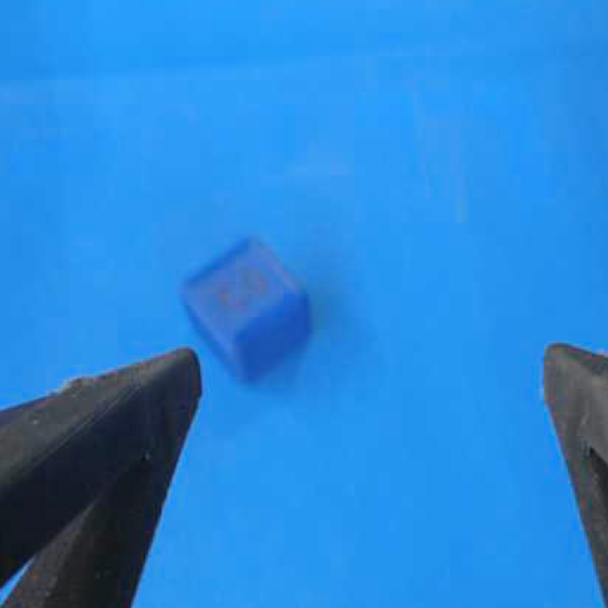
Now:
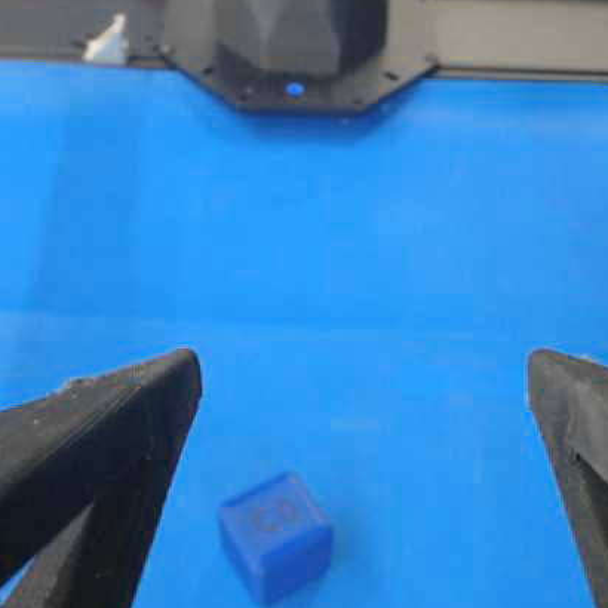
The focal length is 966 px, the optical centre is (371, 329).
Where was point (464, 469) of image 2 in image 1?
[443, 208]
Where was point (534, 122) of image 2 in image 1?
out of view
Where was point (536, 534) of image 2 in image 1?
[526, 270]
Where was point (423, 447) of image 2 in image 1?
[395, 188]
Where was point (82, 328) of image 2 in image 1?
out of view
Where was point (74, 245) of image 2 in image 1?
out of view
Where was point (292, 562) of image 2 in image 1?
[268, 334]
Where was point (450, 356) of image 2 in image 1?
[415, 81]
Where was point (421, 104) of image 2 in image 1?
out of view
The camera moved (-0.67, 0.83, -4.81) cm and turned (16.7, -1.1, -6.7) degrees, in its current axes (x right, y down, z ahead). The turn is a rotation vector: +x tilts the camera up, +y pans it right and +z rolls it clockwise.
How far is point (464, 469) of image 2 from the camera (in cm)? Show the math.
Match in image 1: (443, 208)
Lens distortion: small
Corrected for the turn = (443, 208) rotated by (-16.7, 1.1, 6.7) degrees = (459, 502)
Shift in y = 502 - 469 = 33 px
Pixels from centre = 502 - 329 = 173 px
Depth = (focal length * move down - pixels from centre * move ahead) / shift = (966 * 0.83 - 173 * (-4.81)) / 33 = (801.78 - (-832.13)) / 33 = 1633.91 / 33 = 49.5 cm
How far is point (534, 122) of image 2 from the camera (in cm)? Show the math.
Match in image 1: out of view, so can't triangulate
Depth ≈ 67.7 cm
